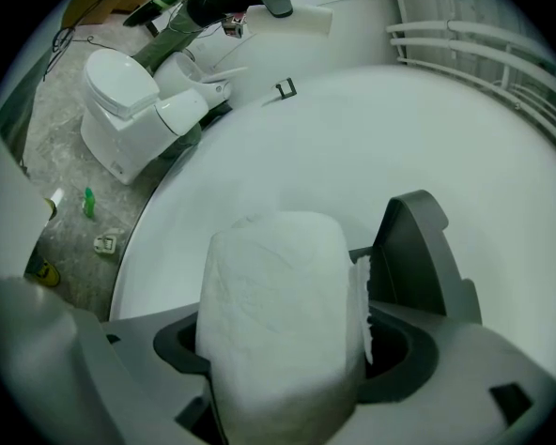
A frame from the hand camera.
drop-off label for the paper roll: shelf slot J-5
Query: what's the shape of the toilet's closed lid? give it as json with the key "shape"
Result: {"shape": "oval"}
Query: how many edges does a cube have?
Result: 12 edges
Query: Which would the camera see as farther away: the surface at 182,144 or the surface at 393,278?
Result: The surface at 182,144 is farther.
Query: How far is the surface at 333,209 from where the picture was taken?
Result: It's about 0.196 m away.
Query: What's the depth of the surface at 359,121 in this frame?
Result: Its depth is about 0.292 m.
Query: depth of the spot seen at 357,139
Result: That's 0.256 m.
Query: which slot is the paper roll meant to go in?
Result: slot J-5
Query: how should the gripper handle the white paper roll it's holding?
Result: grip it gently around the sides so the soft paper doesn't get crushed or torn.
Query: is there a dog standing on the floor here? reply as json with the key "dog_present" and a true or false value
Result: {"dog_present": false}
